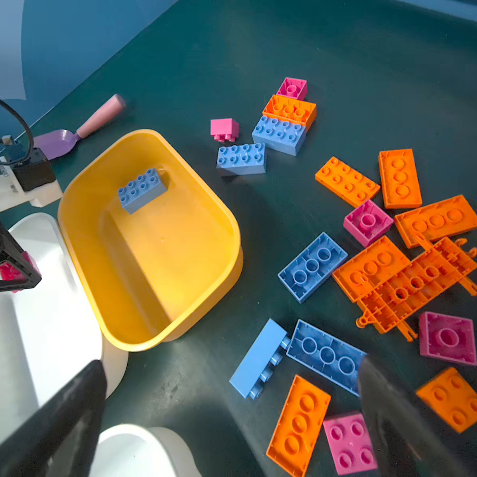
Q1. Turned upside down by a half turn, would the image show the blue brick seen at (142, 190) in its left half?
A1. No

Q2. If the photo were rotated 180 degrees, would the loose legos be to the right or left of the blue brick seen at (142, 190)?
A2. Left

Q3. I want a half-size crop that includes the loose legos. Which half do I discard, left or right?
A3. Left

